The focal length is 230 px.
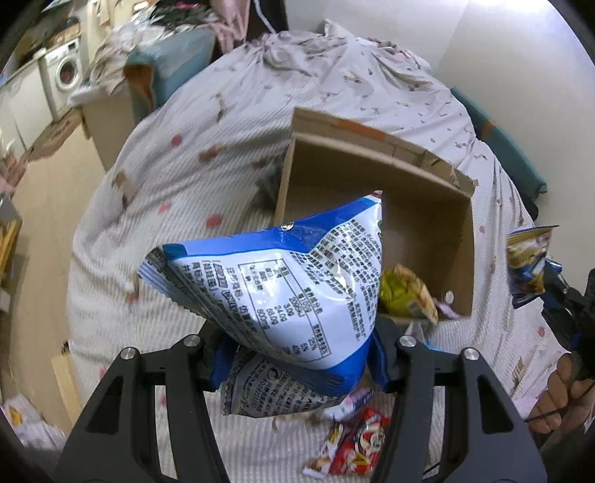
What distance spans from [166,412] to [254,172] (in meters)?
0.387

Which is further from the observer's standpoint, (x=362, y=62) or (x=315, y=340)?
(x=362, y=62)

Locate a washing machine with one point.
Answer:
[63,71]

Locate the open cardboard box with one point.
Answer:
(376, 149)

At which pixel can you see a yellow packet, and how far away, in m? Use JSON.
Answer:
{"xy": [402, 294], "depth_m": 0.247}

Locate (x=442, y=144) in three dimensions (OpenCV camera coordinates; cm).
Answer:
(48.8, -32.1, 62.0)

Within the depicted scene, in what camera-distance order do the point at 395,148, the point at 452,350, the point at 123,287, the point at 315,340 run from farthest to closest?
the point at 395,148, the point at 452,350, the point at 123,287, the point at 315,340

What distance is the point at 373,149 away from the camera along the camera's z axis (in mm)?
409

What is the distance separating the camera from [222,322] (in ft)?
0.210

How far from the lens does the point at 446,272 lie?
310 millimetres

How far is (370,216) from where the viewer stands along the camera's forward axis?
0.100 metres

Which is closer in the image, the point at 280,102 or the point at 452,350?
the point at 452,350

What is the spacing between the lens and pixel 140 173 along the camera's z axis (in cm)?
30.3

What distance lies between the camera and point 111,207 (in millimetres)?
273

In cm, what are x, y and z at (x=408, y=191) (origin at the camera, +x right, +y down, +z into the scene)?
(16.0, -6.8, 30.3)

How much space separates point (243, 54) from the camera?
24.51 inches

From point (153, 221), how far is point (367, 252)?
32.5 centimetres

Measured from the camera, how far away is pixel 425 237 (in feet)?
1.176

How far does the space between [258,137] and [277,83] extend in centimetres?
42.1

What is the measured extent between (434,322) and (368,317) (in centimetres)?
21.5
